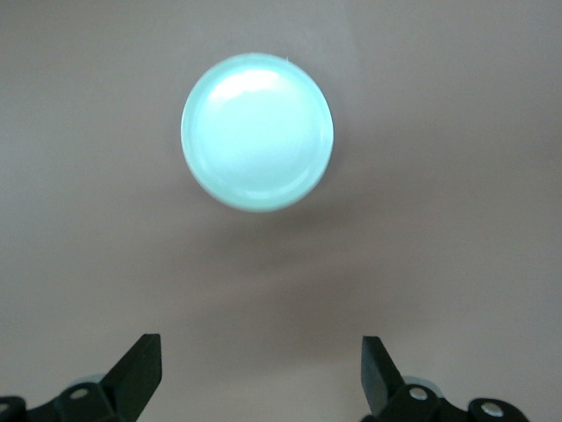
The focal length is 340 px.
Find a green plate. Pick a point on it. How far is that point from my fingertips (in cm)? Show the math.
Where the fingertips would meet: pixel (262, 343), depth ≈ 16.4 cm
Green plate: pixel (256, 132), depth ≈ 42.8 cm
Ahead = object depth - fingertip depth = 42.8 - 16.4 = 26.4 cm
Right of the fingertips ≈ -2.3 cm
Down from the fingertips ≈ -16.6 cm
Distance = √(ahead² + right² + down²) = √(26.4² + (-2.3)² + (-16.6)²) = 31.3 cm
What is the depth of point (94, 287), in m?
0.493
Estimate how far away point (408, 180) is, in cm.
45.1
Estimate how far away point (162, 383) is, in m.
0.545
